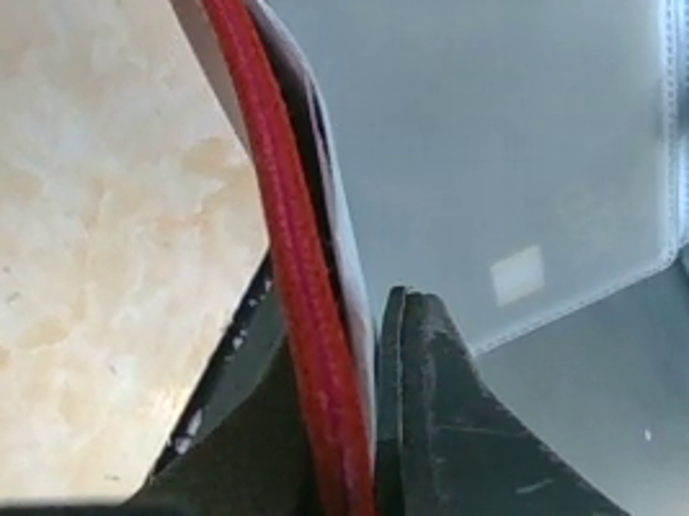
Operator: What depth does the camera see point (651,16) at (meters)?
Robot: 0.155 m.
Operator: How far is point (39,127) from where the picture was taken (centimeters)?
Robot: 33.8 cm.
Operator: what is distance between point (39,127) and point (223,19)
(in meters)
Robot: 0.251 m.
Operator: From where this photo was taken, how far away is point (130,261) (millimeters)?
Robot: 360 mm.
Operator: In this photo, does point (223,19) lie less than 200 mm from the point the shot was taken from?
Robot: Yes.
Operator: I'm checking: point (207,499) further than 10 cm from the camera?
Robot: No.
